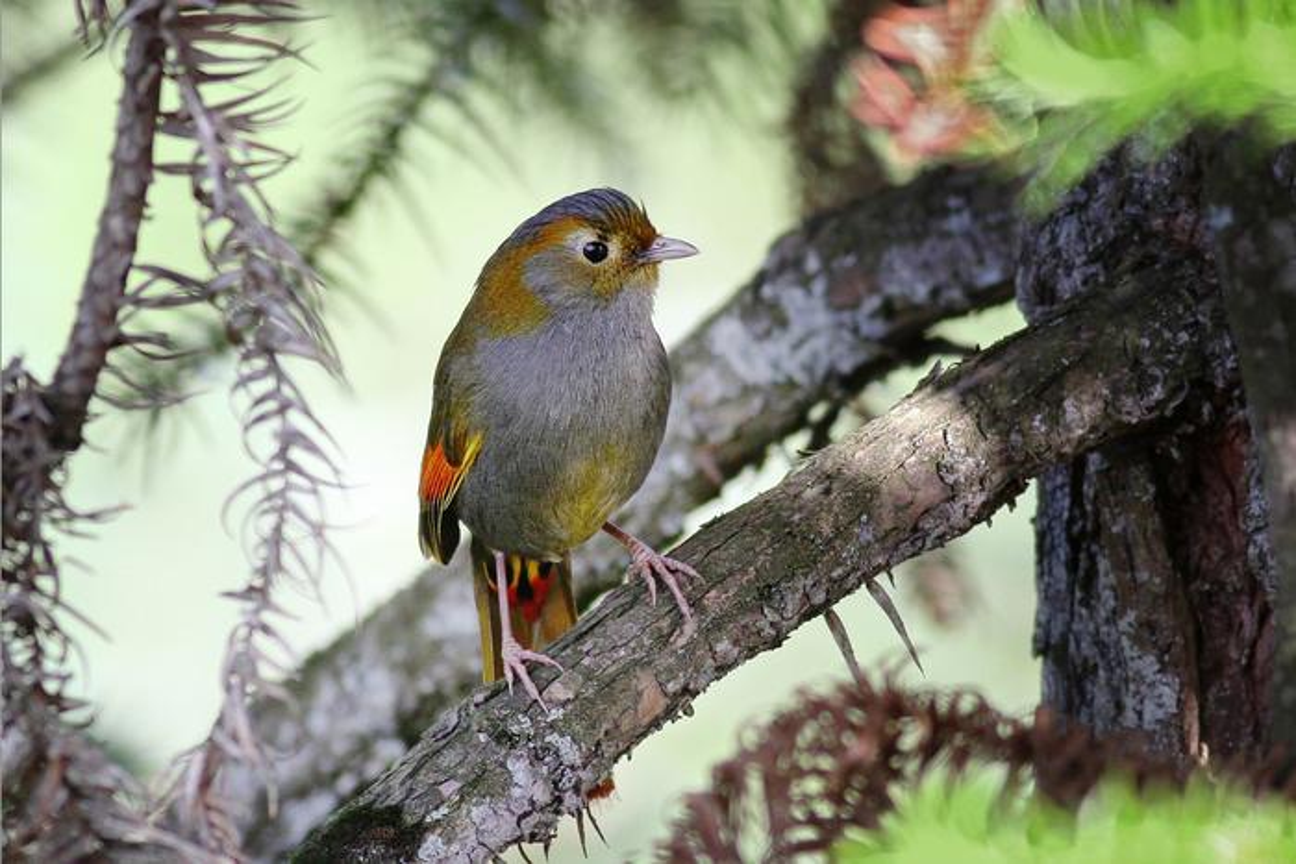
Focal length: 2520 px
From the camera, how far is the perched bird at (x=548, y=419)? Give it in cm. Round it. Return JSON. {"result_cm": 52}
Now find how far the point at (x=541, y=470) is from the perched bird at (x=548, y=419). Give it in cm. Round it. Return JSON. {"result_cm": 1}
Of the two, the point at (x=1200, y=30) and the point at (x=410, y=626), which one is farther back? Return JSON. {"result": "point at (x=410, y=626)"}
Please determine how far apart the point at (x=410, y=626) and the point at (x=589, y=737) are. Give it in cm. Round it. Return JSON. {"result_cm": 18}
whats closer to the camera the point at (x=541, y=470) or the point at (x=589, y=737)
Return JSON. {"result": "point at (x=589, y=737)"}
